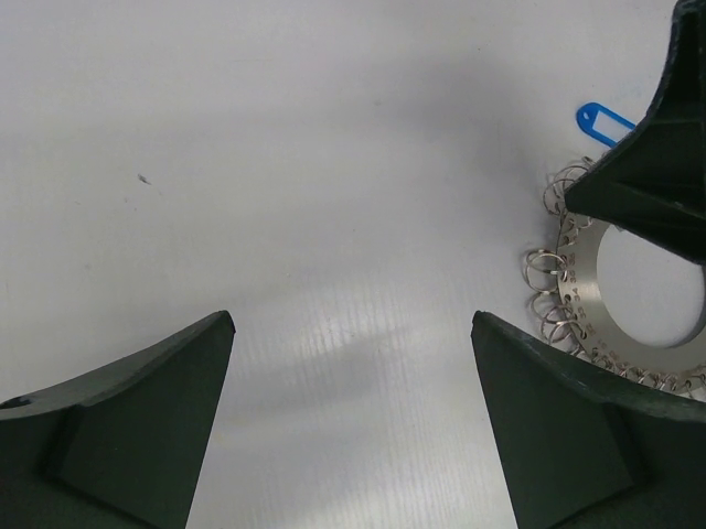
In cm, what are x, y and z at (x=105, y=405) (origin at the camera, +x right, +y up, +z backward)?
(-4.4, -2.4, -7.6)

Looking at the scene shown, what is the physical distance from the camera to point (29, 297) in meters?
0.197

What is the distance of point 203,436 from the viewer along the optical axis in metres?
0.122

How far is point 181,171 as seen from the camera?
0.221 metres

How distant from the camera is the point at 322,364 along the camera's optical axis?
0.710ft

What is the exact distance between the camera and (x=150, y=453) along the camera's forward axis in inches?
3.60

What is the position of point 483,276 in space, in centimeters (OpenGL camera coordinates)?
(7.2, -0.3, -24.2)

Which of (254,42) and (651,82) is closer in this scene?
(254,42)

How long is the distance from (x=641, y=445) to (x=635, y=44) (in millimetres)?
337

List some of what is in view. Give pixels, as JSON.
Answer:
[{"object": "keyring", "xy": [579, 292]}]

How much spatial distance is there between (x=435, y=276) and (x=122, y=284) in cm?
15.8

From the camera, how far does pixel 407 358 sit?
0.739 ft

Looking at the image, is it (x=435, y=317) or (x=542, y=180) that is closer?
(x=435, y=317)

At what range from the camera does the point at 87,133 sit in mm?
215

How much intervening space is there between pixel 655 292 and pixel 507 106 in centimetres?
14.6

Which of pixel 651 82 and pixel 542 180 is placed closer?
pixel 542 180

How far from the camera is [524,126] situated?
0.876 feet

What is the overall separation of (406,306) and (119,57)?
0.201 m
